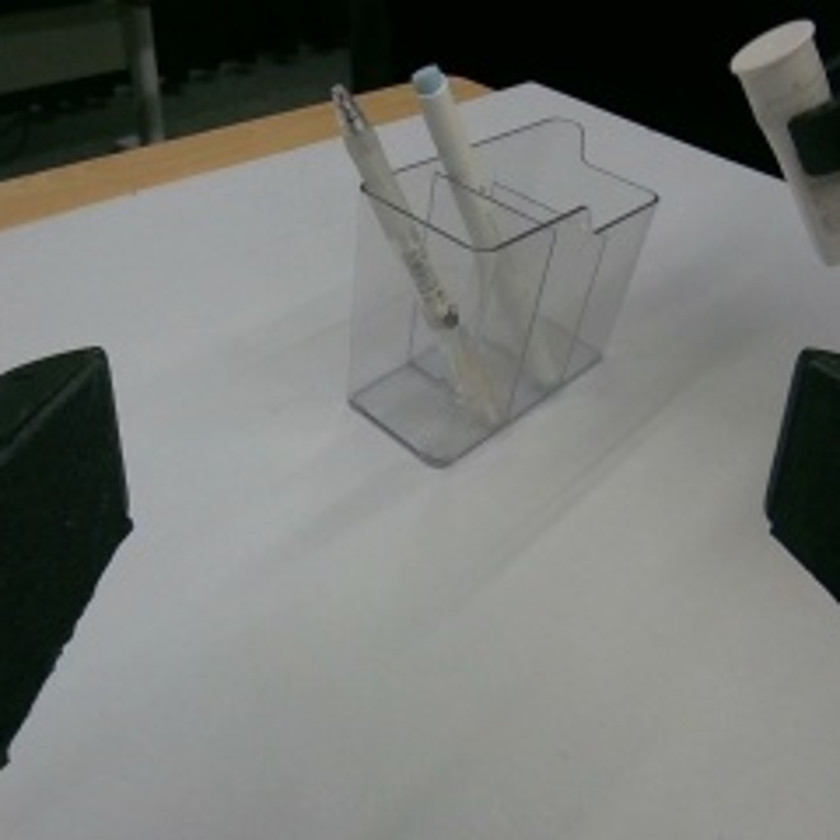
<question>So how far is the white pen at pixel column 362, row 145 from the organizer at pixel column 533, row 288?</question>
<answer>about 3.2 inches</answer>
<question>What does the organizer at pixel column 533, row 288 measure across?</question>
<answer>about 5.8 inches</answer>
